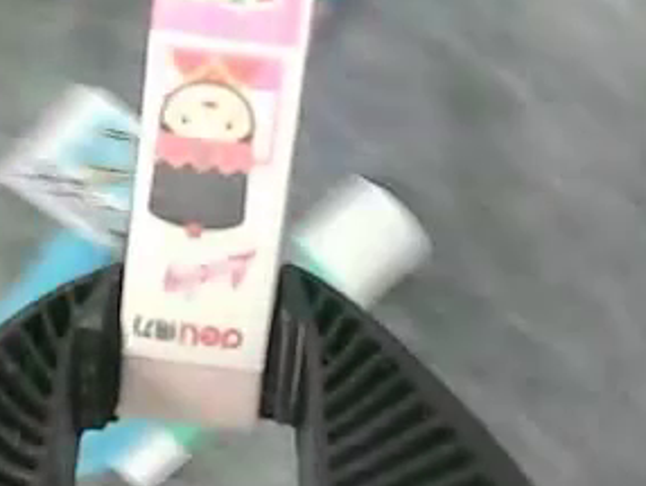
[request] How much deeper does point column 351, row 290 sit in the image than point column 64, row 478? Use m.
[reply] 0.125m.
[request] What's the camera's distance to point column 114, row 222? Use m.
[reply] 0.228m.
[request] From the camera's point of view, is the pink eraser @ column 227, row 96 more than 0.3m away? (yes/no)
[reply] No.
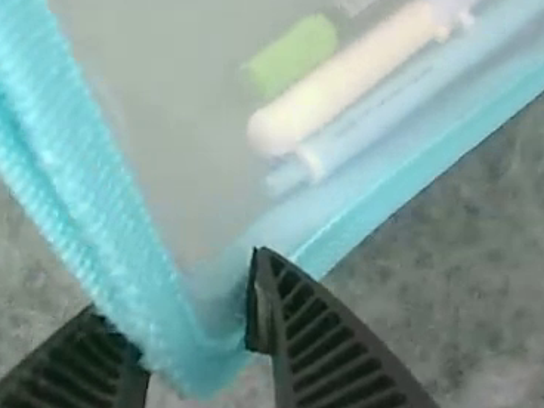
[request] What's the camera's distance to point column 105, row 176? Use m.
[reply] 0.110m.
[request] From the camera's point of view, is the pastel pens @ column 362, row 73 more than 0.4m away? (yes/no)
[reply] No.
